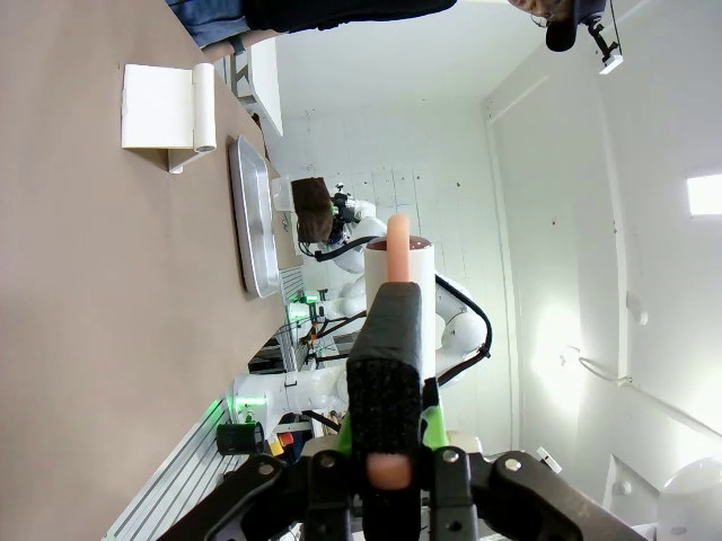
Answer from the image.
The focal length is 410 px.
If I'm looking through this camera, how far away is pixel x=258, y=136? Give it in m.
Close to 1.156 m.

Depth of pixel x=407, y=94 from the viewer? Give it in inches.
About 142.1 in.

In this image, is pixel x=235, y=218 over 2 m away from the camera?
no

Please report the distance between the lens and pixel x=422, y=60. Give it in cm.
The camera is 301.4 cm from pixel x=422, y=60.

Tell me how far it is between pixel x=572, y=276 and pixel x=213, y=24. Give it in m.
I'd say 2.888 m.

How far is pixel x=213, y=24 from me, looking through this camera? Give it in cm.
Depth: 69.9 cm.

